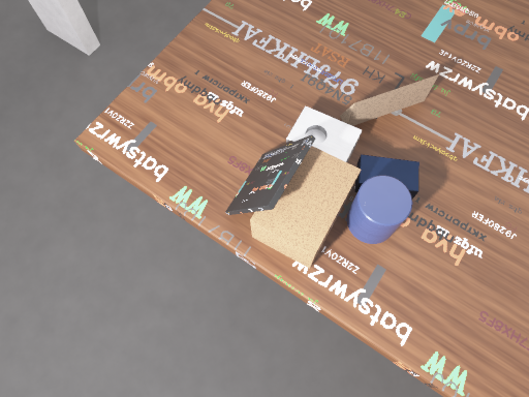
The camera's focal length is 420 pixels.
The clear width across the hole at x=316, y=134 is 2.6 cm.
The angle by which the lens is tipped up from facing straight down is 22 degrees.
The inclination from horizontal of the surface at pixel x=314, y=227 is 0 degrees.
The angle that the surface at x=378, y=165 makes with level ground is 0 degrees.
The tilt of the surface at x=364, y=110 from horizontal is 90 degrees.
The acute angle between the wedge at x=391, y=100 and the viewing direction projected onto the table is 70 degrees.
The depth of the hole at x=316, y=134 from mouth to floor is 0.9 cm.
